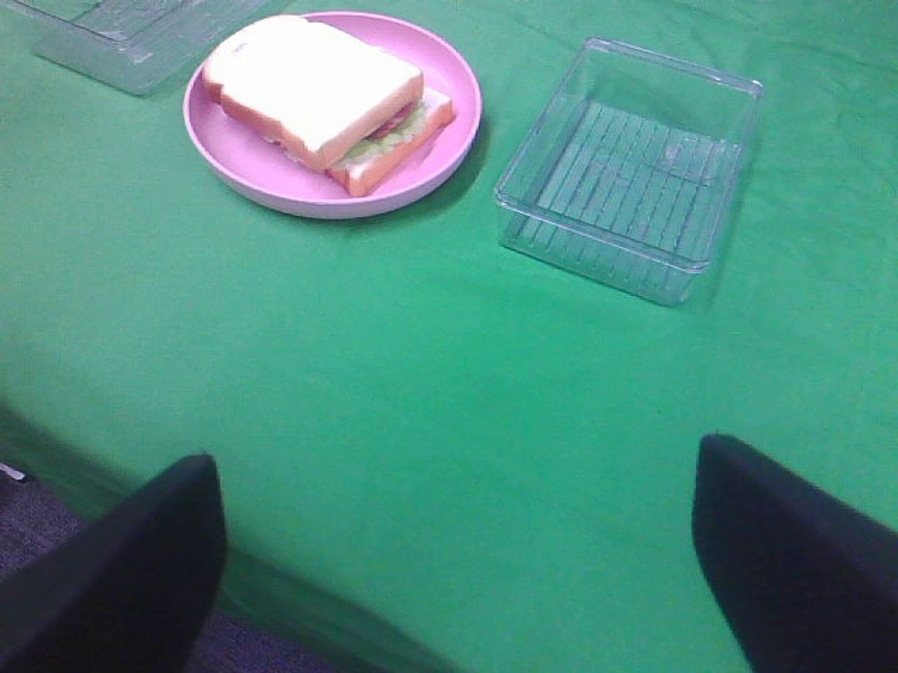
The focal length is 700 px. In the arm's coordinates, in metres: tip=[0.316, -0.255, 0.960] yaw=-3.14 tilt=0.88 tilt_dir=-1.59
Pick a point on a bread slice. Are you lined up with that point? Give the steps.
Bread slice: pixel (316, 90)
Going straight down, the gripper lands at: (420, 631)
Gap right in the image ≈ -0.077 m
Gap up in the image ≈ 0.344 m
Image right, in the arm's axes = (cos(yaw), sin(yaw)) = (cos(-3.14), sin(-3.14)) = (-1.000, -0.002)
Image up, in the arm's axes = (-sin(yaw), cos(yaw)) = (0.002, -1.000)
Move = gap right * image right + gap up * image up = -0.077 * (-1.000, -0.002) + 0.344 * (0.002, -1.000) = (0.078, -0.344) m
Goal = tip + move = (0.316, -0.255) + (0.078, -0.344) = (0.394, -0.599) m
Length of the move = sqrt(0.078^2 + (-0.344)^2) = 0.353 m
Lined up (within 0.02 m)? 0.353 >= 0.02, so no
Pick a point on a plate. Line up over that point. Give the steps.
Plate: pixel (247, 161)
Going straight down, the gripper lands at: (420, 631)
Gap right in the image ≈ -0.123 m
Gap up in the image ≈ 0.297 m
Image right, in the arm's axes = (cos(yaw), sin(yaw)) = (cos(-3.14), sin(-3.14)) = (-1.000, -0.002)
Image up, in the arm's axes = (-sin(yaw), cos(yaw)) = (0.002, -1.000)
Move = gap right * image right + gap up * image up = -0.123 * (-1.000, -0.002) + 0.297 * (0.002, -1.000) = (0.124, -0.297) m
Goal = tip + move = (0.316, -0.255) + (0.124, -0.297) = (0.440, -0.552) m
Length of the move = sqrt(0.124^2 + (-0.297)^2) = 0.322 m
Lined up before moving (within 0.02 m)? 0.322 >= 0.02, so no
